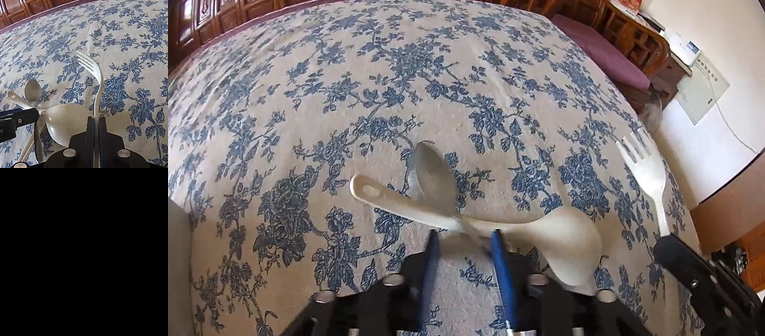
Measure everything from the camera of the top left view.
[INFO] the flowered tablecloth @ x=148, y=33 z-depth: 274 mm.
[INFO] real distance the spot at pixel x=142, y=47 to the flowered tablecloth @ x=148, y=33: 49 mm.
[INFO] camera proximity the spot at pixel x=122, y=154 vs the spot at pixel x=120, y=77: The spot at pixel x=122, y=154.
